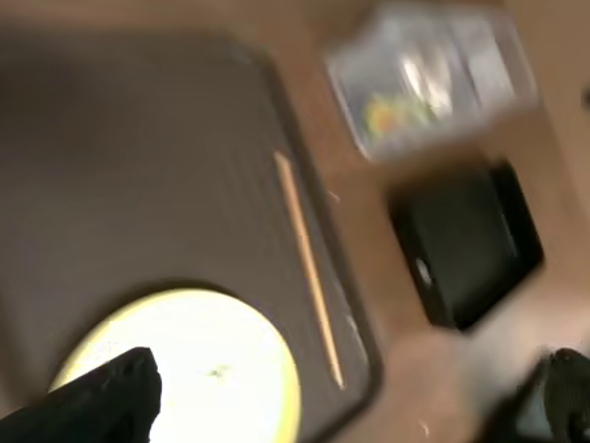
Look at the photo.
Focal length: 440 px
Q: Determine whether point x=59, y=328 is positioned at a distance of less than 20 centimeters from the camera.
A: Nope
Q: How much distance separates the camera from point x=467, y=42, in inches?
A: 26.1 inches
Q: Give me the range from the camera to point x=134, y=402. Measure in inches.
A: 3.7 inches
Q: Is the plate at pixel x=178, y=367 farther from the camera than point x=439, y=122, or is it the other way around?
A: Point x=439, y=122
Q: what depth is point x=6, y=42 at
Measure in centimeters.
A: 35.2 centimeters
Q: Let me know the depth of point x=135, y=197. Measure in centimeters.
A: 37.5 centimeters
